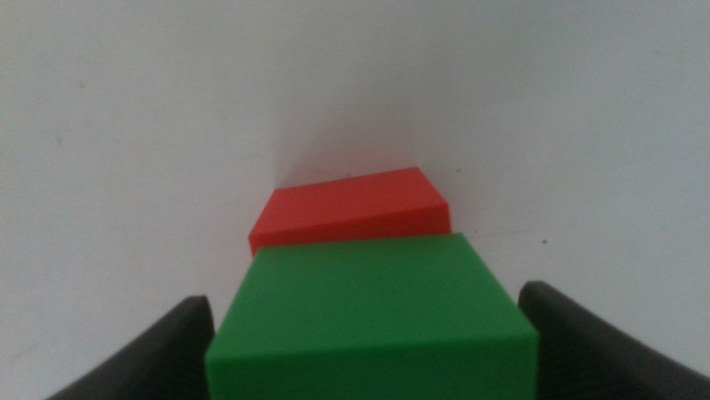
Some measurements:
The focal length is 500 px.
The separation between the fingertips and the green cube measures 3 centimetres.
